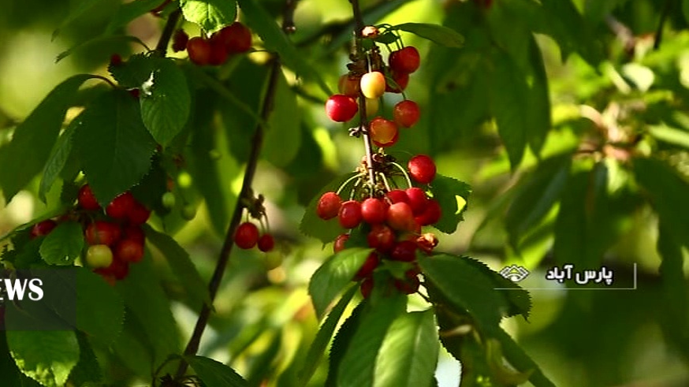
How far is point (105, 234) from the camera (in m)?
3.226
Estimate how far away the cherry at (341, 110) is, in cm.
313.8
